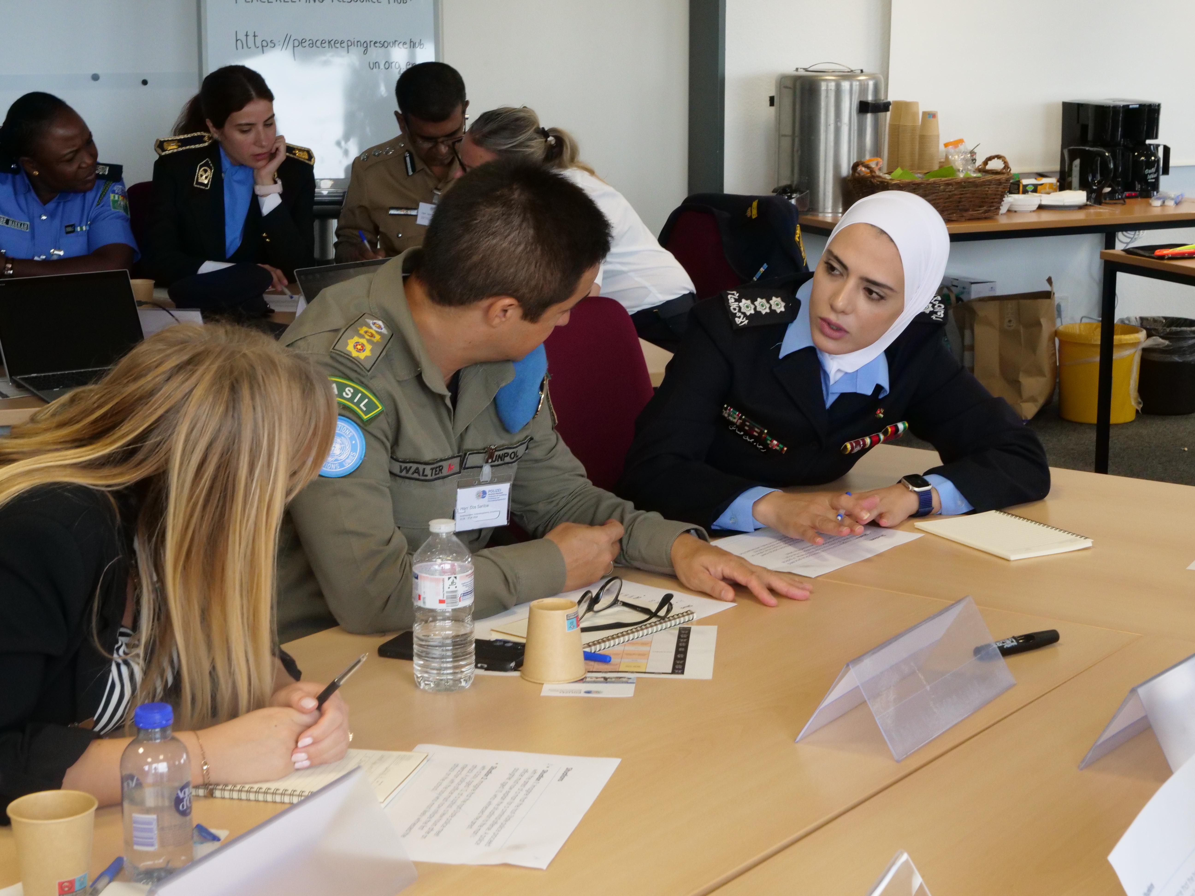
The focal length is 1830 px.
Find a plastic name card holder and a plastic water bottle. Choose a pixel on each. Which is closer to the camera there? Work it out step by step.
Plastic name card holder: at (921, 680), depth ≈ 183.9 cm
Plastic water bottle: at (157, 797), depth ≈ 165.5 cm
Depths: 165.5 < 183.9
Answer: plastic water bottle
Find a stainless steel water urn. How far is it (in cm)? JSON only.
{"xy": [827, 129], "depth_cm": 409.3}
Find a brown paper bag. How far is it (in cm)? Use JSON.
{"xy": [1011, 346], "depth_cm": 420.6}
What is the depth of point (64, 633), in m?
1.698
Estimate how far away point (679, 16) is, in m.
4.324
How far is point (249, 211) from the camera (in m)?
3.573
